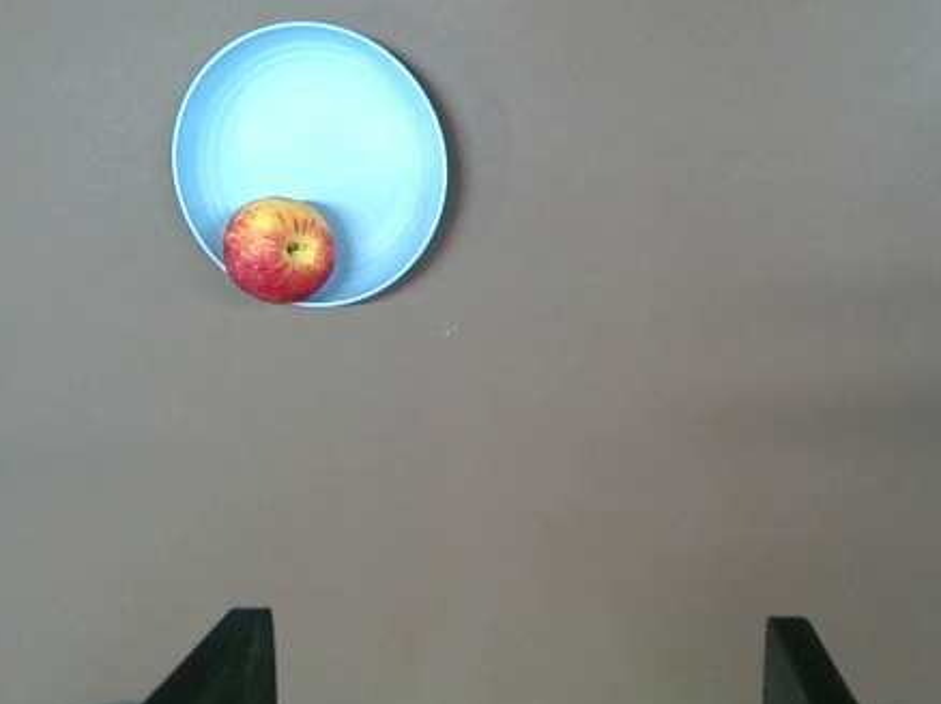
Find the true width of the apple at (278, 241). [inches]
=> 2.9 in
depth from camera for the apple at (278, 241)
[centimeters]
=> 56.9 cm
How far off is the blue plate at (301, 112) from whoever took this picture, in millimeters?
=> 600 mm
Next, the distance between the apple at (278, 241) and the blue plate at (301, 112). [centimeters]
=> 10.2 cm
